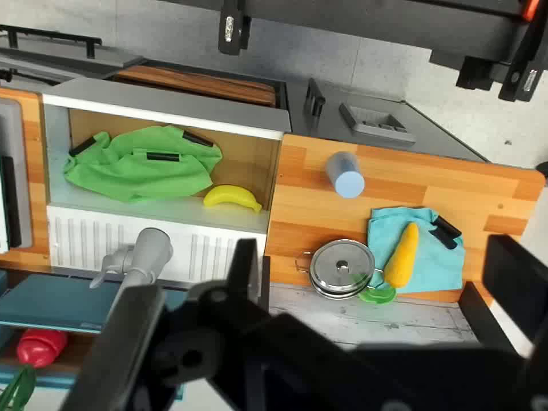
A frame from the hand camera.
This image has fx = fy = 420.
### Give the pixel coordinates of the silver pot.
(x=331, y=295)

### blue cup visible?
yes

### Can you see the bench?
yes

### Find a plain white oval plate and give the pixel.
can't see any plain white oval plate

